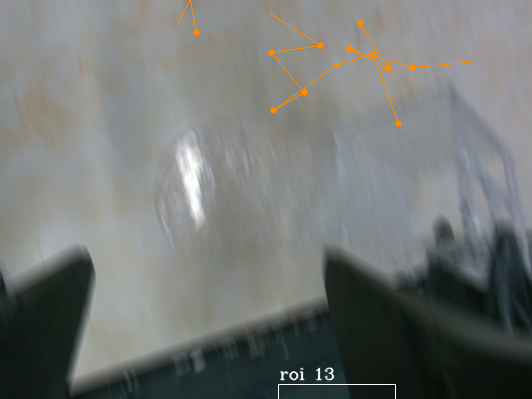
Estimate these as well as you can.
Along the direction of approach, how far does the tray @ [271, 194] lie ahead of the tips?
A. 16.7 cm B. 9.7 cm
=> A. 16.7 cm
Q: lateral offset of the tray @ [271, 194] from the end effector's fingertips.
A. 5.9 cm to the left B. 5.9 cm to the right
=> B. 5.9 cm to the right
